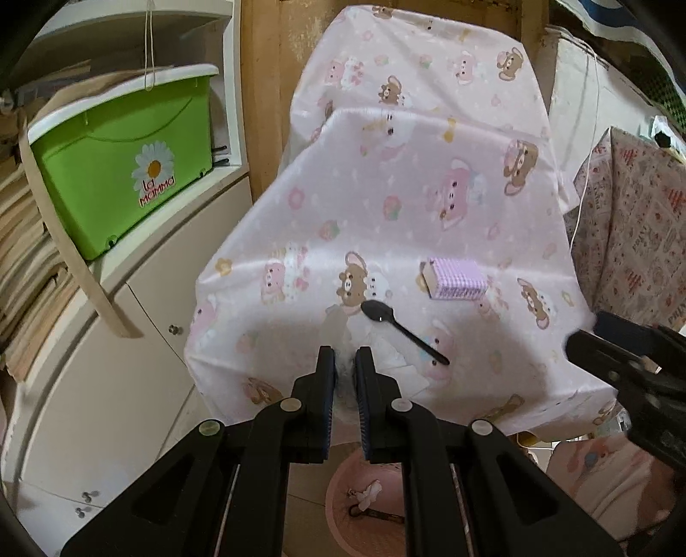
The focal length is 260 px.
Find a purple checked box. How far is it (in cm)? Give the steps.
Position in the image: (457, 281)
Edges: (454, 259), (454, 300)
Size in pixels = 300 - 259 = 41 px
Actual size ≈ 5.0 cm
Distance from the camera = focal length * actual size / size in pixels = 260 * 5.0 / 41 = 31.7 cm
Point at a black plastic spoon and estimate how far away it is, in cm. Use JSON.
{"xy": [403, 332], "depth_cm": 26.9}
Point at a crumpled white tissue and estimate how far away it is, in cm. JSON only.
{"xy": [345, 373], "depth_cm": 11.3}
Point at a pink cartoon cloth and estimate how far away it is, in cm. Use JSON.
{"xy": [386, 206], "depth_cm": 30.2}
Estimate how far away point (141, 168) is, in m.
0.34
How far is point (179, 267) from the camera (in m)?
0.46
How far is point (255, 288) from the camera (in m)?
0.31
